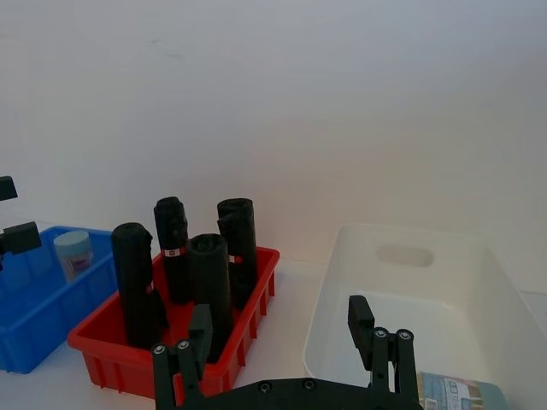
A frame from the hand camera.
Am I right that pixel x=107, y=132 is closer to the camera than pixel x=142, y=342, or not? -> Nope.
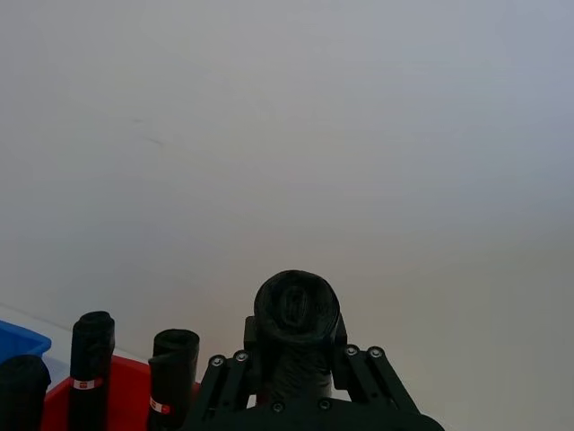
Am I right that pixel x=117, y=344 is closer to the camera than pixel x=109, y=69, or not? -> Nope.
